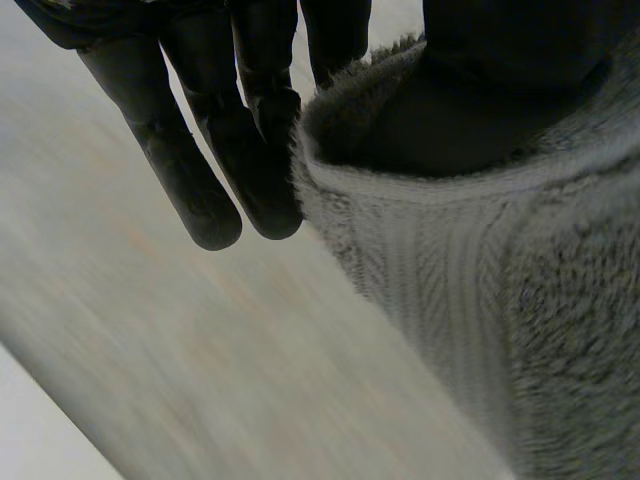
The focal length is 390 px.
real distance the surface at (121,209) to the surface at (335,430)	42.2 cm
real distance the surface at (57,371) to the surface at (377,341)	43.1 cm
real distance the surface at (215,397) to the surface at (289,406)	9.9 cm
